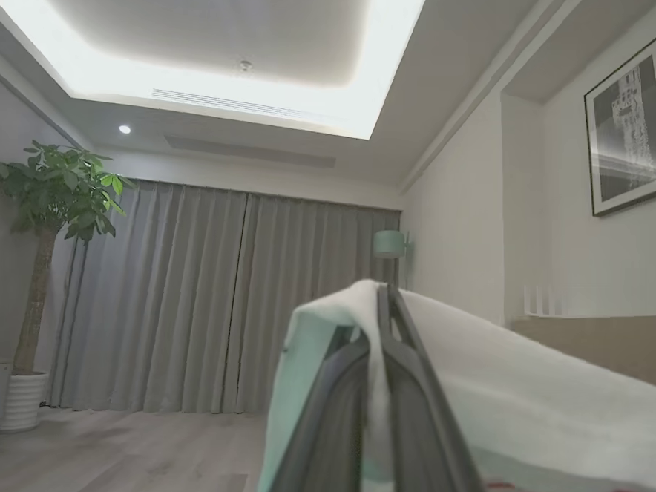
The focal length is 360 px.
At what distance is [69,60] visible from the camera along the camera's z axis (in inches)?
103.58

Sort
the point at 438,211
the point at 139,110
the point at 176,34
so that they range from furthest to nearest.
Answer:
the point at 139,110 > the point at 438,211 > the point at 176,34

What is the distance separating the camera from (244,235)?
3.607 meters

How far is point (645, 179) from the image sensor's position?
123.3 cm

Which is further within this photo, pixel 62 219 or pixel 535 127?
pixel 62 219

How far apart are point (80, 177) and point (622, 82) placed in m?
3.234

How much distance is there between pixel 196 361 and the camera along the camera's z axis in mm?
3291

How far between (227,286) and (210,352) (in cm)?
61.4

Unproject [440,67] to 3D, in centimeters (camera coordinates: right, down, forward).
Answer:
(68.6, -108.9, 218.9)

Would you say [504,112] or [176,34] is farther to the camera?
[176,34]

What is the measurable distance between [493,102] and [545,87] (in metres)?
0.281

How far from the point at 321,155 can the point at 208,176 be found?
3.670 ft

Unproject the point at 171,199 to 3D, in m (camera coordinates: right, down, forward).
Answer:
(-1.464, -0.436, 3.627)

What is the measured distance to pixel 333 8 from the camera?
2.015 meters

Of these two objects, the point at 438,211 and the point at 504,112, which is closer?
the point at 504,112

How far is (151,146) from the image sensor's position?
3.632 m

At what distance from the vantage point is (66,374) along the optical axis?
315.8cm

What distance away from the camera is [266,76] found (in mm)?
2631

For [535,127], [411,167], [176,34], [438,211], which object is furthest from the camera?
[411,167]

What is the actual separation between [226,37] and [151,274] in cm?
212.4

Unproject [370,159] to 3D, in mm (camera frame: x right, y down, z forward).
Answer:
(402, -805, 3391)

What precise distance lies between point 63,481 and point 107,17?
2486mm

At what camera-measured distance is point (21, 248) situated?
9.130ft
